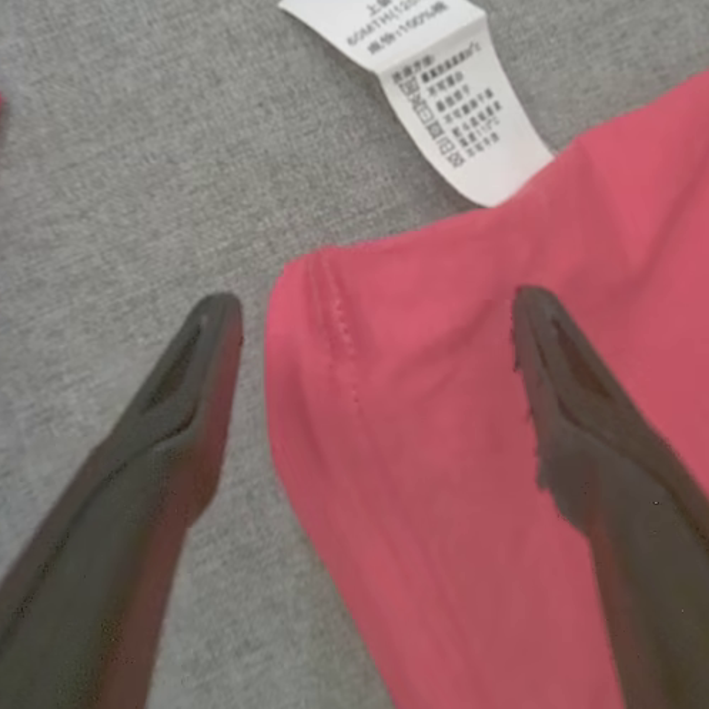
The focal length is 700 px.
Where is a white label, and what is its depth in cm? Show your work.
Pixel: (378, 3)
Edge pixels: (391, 103), (485, 14)
Apparent size = √((485 - 391)² + (103 - 14)²) = 129 px
Real size ≈ 2.4 cm
Depth = focal length × real size / apparent size = 700 × 2.4 / 129 = 13.0 cm
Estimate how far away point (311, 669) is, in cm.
12.7
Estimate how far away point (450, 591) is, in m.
0.127
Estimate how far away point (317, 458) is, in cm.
12.9
